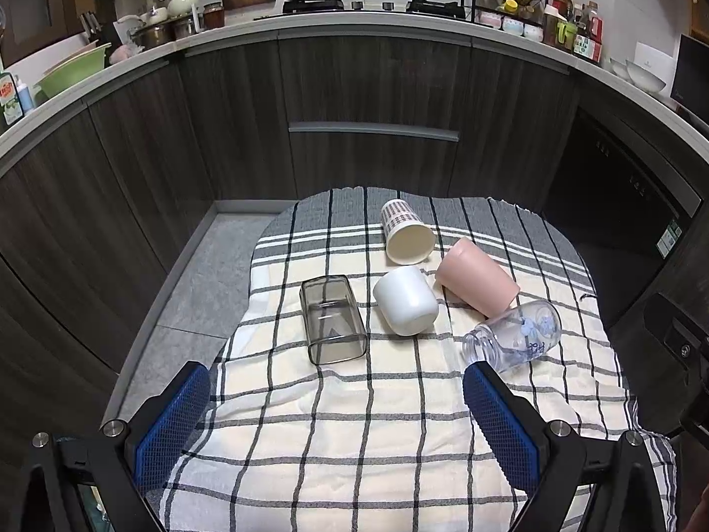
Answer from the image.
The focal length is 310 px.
- How broad is the paper cup at (406, 237), in cm?
= 6.6
- Ranking the white cup at (406, 299) and the paper cup at (406, 237) by distance from the camera, which comes out farther?
= paper cup
- What's the z-distance of the grey cup at (333, 320) from the camera, in cm?
= 38.8
- Measure the paper cup at (406, 237) for me, longest side. (Unit: cm)
= 9.8
- Is the pink cup at (478, 274) or the cloth the nearer one?
= cloth
